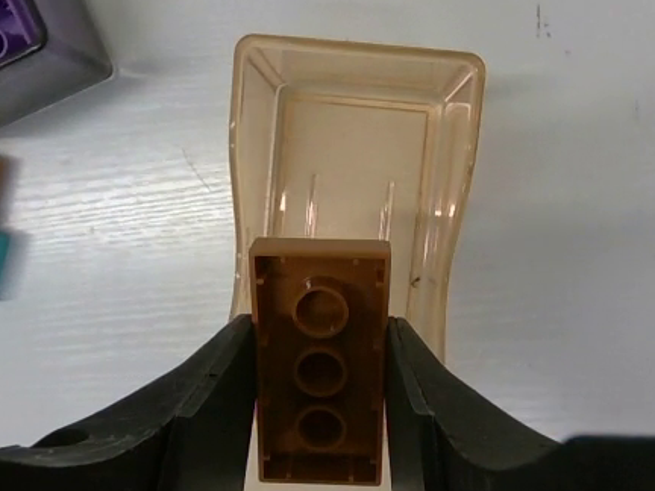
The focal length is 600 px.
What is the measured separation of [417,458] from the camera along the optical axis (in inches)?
3.03

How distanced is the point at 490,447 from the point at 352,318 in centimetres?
6.5

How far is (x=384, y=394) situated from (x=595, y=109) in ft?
0.573

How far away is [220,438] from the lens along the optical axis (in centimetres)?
10.3

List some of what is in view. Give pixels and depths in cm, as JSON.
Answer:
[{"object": "orange-tan container", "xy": [354, 123], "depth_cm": 25.3}, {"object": "orange-brown brick", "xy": [319, 381], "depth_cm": 13.6}]

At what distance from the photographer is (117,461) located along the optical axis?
0.061 meters

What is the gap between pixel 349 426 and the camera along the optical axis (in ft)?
0.456

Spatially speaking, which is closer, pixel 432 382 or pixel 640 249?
pixel 432 382

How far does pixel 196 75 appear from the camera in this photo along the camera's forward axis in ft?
0.840

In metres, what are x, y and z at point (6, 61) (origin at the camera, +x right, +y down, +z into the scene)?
(-0.105, -0.060, 0.197)

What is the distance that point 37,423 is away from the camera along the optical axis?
0.901 ft

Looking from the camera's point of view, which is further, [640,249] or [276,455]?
[640,249]

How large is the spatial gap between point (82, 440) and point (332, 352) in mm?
66

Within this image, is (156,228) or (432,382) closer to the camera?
(432,382)

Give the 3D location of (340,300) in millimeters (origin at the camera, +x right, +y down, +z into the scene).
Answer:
(3, 12, 129)

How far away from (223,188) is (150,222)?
36 mm

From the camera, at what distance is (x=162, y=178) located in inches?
10.28

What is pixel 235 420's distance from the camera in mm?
116
